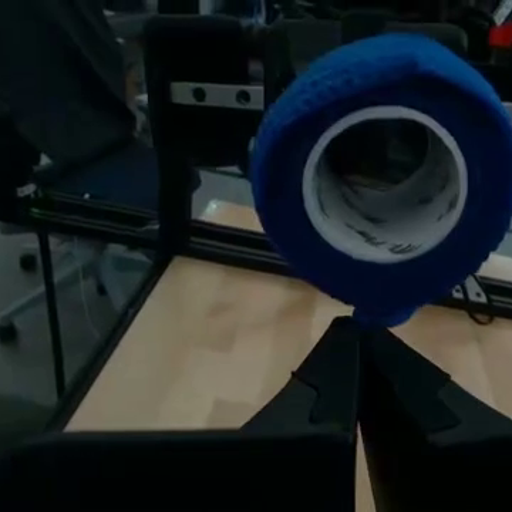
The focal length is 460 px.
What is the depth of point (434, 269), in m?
0.09
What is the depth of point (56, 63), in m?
1.30
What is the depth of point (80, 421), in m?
0.41
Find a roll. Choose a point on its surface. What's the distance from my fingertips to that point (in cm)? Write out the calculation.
Where the fingertips would meet: pixel (356, 336), depth ≈ 10.9 cm
Roll: pixel (384, 232), depth ≈ 9.5 cm
Forward = object depth - fingertip depth = 9.5 - 10.9 = -1.4 cm
Right of the fingertips ≈ 0.4 cm
Down from the fingertips ≈ -2.4 cm
Straight-line distance = √(forward² + right² + down²) = √((-1.4)² + 0.4² + (-2.4)²) = 2.8 cm
